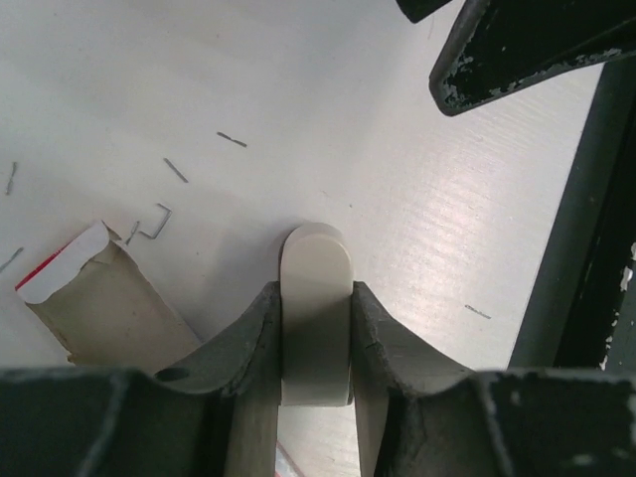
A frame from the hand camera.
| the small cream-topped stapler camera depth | 133 mm |
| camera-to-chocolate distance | no chocolate in this image |
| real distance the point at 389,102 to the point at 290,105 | 42 mm |
